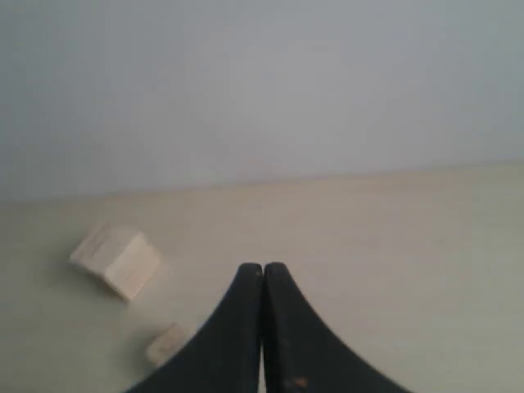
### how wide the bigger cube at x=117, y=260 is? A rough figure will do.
4 inches

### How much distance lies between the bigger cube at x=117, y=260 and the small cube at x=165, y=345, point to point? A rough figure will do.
5 inches

